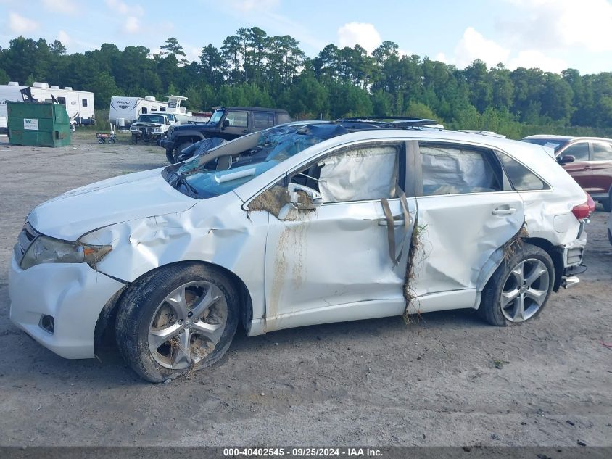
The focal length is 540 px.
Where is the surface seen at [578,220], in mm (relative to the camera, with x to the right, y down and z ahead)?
(2579, -83, 5143)

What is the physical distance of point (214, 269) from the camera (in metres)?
3.76

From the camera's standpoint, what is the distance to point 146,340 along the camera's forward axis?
140 inches

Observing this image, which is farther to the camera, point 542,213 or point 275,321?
point 542,213

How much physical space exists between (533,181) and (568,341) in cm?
145

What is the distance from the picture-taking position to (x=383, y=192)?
4402mm

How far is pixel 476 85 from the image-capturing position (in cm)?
7355

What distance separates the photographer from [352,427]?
10.8 ft

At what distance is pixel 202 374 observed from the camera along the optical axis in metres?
3.86

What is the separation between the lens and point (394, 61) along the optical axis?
2768 inches

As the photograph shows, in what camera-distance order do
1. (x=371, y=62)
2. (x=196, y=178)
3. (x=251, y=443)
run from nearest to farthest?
1. (x=251, y=443)
2. (x=196, y=178)
3. (x=371, y=62)

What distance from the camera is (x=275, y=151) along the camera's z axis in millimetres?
4563

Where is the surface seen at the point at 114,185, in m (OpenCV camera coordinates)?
(-1.59, -0.37, 4.51)

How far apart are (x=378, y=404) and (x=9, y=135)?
2719 centimetres

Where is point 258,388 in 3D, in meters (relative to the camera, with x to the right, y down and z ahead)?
(-0.32, 1.08, 3.71)

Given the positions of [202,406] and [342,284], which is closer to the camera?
[202,406]

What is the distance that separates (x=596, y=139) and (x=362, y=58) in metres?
64.7

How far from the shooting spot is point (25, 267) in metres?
3.66

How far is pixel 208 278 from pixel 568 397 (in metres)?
2.64

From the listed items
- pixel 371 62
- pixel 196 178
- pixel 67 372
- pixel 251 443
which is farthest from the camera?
pixel 371 62

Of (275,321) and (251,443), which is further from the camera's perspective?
(275,321)

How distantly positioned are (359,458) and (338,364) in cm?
113

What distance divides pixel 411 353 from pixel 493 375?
0.64 meters
